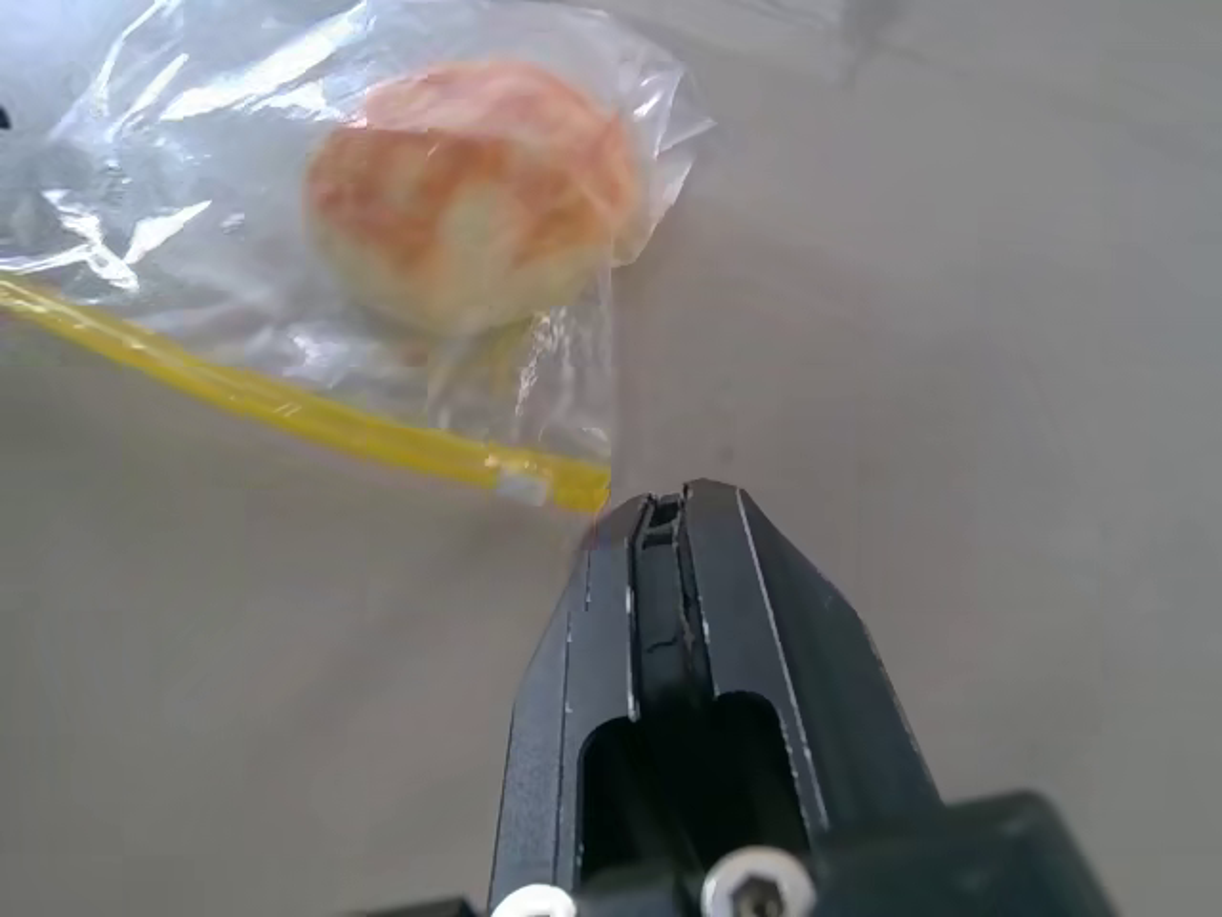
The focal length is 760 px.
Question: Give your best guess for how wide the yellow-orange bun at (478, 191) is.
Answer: About 78mm

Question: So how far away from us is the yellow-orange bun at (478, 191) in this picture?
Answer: About 170mm

